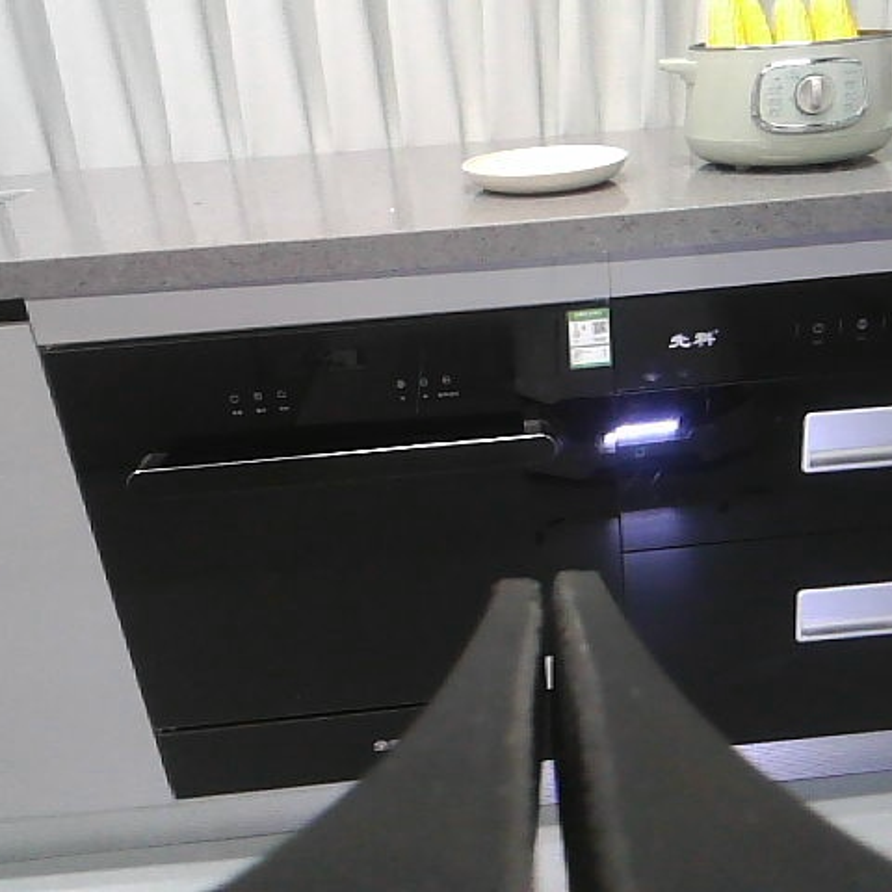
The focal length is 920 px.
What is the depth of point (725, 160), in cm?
105.8
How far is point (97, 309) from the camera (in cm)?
92.2
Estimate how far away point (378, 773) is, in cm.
7.3
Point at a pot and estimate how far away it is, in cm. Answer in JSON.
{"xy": [781, 103], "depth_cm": 98.3}
